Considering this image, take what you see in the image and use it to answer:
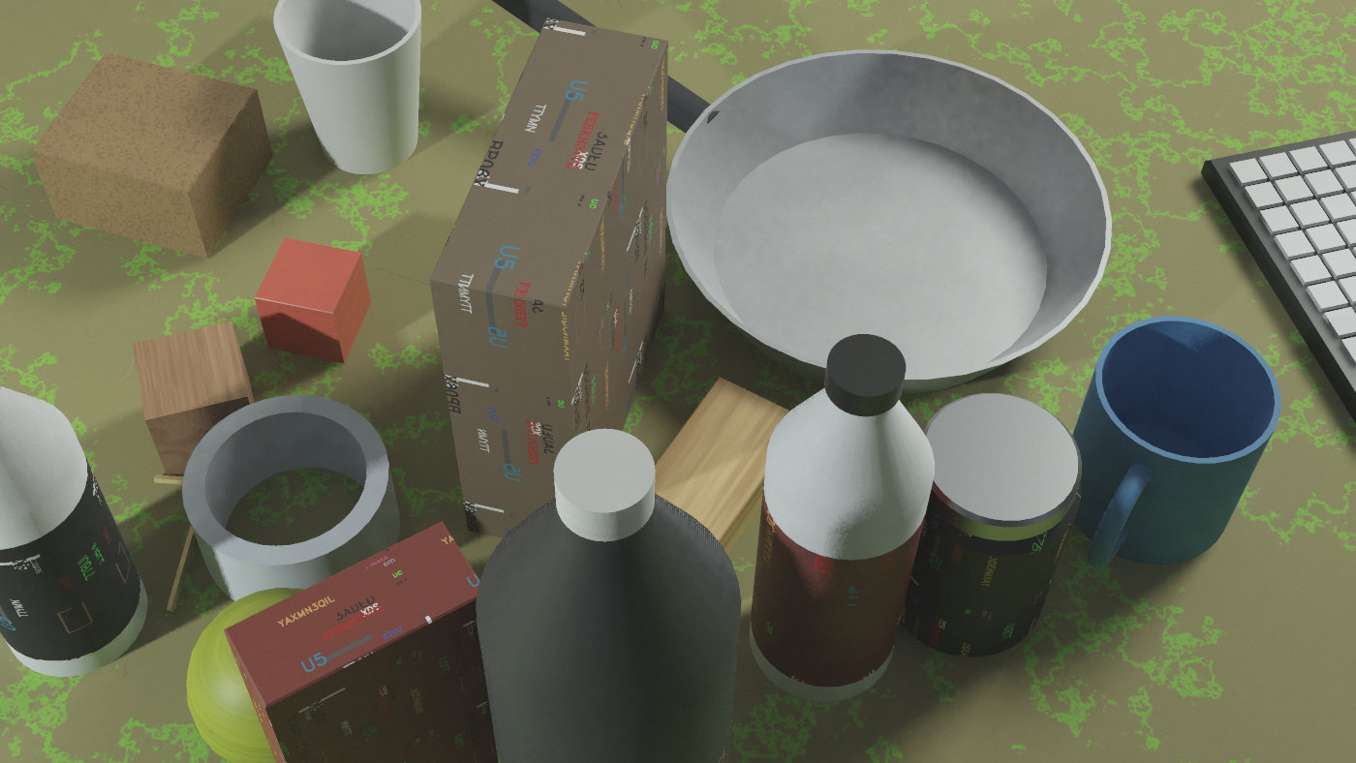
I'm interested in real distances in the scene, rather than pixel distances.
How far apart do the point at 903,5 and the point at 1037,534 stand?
470 millimetres

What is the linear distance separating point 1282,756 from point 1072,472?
0.178m

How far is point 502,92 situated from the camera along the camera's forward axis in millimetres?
1055

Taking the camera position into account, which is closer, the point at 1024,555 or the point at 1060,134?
the point at 1024,555

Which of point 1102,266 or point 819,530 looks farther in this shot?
point 1102,266

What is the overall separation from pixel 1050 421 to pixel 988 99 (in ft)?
0.981

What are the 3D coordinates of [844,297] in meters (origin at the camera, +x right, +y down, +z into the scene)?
(0.091, -0.046, 0.958)

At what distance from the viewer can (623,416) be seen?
0.899 m

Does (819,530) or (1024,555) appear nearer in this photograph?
(819,530)

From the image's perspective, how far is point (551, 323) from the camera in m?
0.717

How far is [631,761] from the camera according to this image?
57.9 centimetres

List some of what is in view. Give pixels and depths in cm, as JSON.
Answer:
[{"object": "pan", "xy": [881, 209], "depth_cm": 99.7}, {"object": "box", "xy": [555, 266], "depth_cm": 71.9}]

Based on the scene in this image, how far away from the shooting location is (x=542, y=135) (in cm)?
76.4

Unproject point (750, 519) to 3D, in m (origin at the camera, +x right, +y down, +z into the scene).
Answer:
(0.036, 0.069, 0.873)

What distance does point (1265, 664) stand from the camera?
2.728 ft

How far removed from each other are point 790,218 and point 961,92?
0.127 metres

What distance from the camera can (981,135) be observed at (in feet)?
3.330

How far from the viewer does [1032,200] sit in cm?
99.6
